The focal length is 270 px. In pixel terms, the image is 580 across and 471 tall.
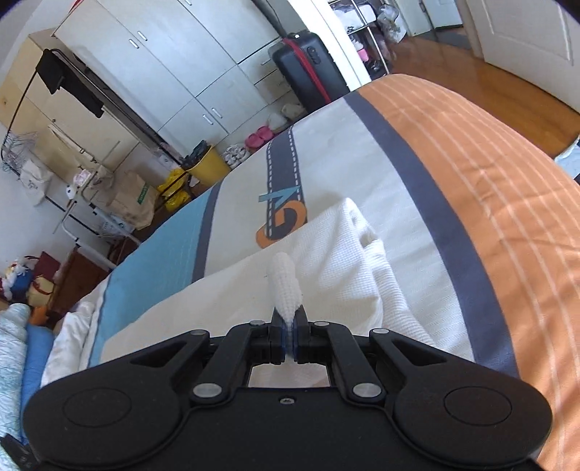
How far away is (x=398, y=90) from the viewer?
1.278 feet

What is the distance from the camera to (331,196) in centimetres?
32.6

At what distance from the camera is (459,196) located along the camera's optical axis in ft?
0.755

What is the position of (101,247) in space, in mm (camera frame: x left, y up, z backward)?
(1468, 44, -1790)

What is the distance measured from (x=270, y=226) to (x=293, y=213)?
0.038m

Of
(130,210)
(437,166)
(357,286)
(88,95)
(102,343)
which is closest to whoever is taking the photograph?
(357,286)

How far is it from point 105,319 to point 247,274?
57.0cm

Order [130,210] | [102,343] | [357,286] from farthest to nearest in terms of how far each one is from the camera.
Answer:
1. [130,210]
2. [102,343]
3. [357,286]

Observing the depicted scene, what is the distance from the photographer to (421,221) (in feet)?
0.791

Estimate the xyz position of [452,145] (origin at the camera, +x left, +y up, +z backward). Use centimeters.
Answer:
(-20.2, 13.2, -26.6)

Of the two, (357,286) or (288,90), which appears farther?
(288,90)

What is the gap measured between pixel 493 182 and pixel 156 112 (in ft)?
6.004

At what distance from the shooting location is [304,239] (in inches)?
11.52

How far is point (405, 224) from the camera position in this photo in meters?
0.249

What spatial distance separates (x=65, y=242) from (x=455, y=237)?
86.51 inches

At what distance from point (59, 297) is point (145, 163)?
1.152 m

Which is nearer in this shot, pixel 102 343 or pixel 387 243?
pixel 387 243

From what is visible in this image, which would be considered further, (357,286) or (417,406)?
(357,286)

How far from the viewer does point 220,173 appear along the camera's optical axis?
5.049 ft

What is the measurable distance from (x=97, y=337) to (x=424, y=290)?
0.765m

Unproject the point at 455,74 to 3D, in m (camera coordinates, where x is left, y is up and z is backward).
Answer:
(-0.955, 1.012, -1.055)

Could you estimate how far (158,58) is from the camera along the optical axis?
1208 mm

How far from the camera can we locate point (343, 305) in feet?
0.692
